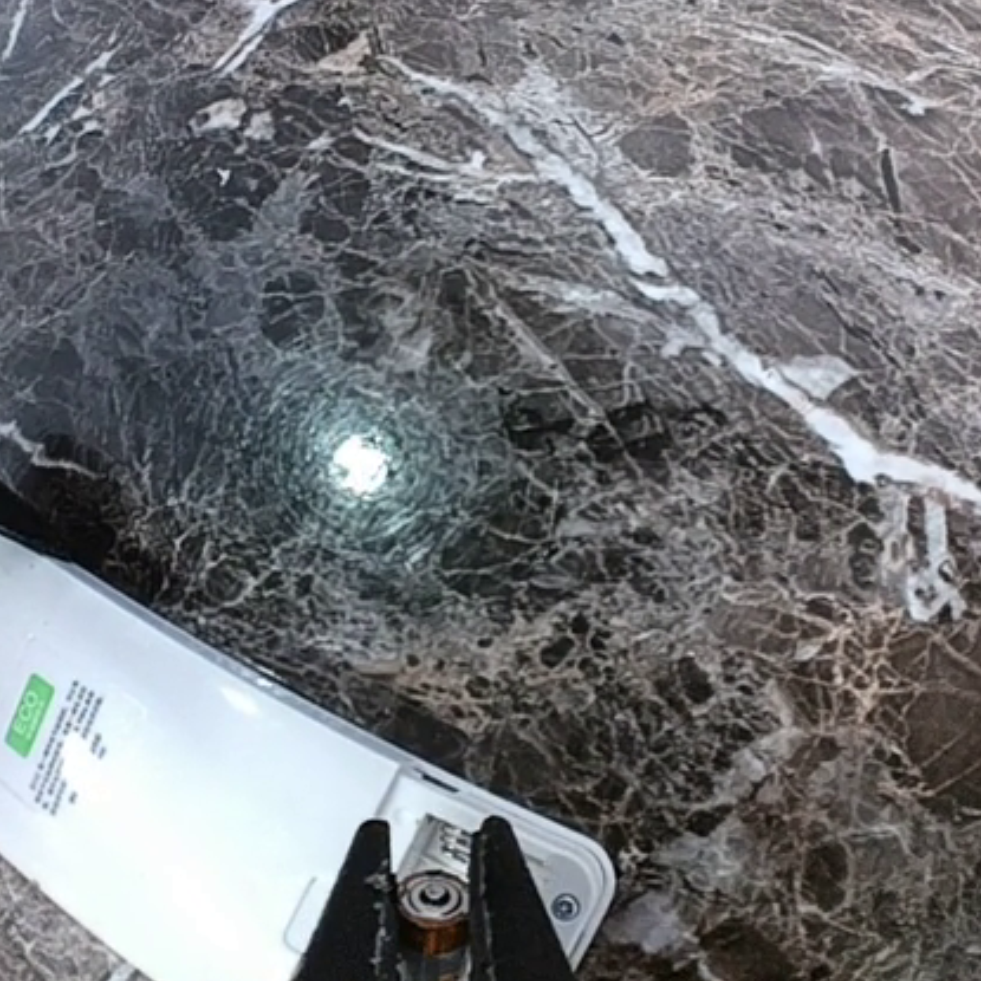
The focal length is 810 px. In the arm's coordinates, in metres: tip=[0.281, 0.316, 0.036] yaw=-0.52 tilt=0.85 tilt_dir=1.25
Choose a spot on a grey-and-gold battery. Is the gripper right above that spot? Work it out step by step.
Grey-and-gold battery: at (433, 899)
Where the gripper would land: (432, 853)
Error right in the image ≈ 0.003 m
Error up in the image ≈ -0.003 m
Image right, in the arm's axes = (cos(yaw), sin(yaw)) = (cos(-0.52), sin(-0.52)) = (0.868, -0.497)
Image up, in the arm's axes = (-sin(yaw), cos(yaw)) = (0.497, 0.868)
Move = error right × image right + error up × image up = 0.003 × (0.868, -0.497) + (-0.003) × (0.497, 0.868) = (0.001, -0.004) m
Target = tip + move = (0.281, 0.316) + (0.001, -0.004) = (0.282, 0.312) m
Length of the move = √(0.001² + (-0.004)²) = 0.004 m
Lined up (within 0.02 m)? 0.004 < 0.02, so yes
